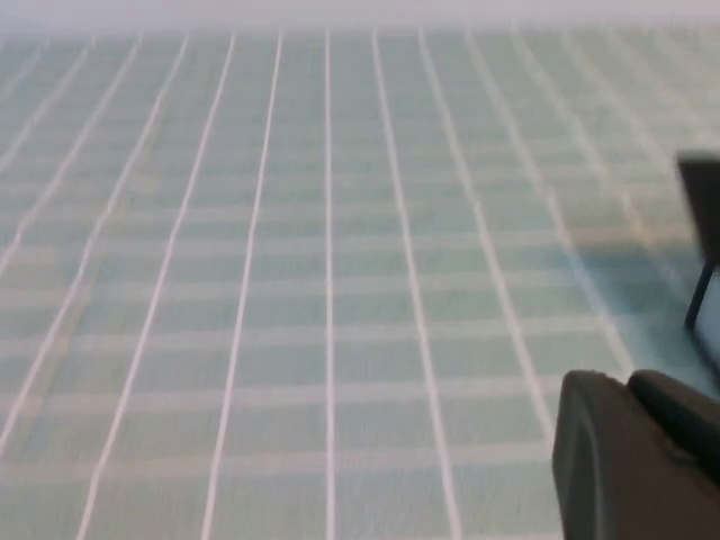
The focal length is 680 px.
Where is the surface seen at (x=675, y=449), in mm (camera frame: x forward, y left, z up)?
(86, -40, -21)

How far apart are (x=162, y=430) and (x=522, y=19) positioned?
0.577 meters

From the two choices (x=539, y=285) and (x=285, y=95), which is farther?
(x=285, y=95)

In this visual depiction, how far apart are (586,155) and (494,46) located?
22.0cm

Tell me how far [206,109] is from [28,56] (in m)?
0.240

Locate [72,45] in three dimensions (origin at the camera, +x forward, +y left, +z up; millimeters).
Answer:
(703, 290, 240)

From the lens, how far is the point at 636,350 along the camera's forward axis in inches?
13.11

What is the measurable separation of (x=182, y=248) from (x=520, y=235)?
206mm

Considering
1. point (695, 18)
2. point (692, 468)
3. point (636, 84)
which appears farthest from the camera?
point (695, 18)

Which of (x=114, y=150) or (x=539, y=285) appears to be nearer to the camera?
(x=539, y=285)

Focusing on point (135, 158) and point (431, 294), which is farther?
point (135, 158)

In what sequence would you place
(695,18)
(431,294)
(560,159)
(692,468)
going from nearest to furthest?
(692,468)
(431,294)
(560,159)
(695,18)

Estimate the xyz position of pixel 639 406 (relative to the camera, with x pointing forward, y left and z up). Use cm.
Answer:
(9.8, -4.0, -1.8)

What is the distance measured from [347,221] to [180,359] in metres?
0.146

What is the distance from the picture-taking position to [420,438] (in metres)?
0.297

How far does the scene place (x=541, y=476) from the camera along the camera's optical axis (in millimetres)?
280

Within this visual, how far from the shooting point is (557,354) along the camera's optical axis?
333 mm

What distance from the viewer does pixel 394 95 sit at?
22.87 inches

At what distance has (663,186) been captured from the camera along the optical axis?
0.449 m

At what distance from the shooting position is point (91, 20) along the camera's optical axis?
2.307ft

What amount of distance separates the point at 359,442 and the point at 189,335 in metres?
0.114

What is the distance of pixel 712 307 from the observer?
1.041 ft

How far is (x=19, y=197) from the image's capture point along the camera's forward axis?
473mm
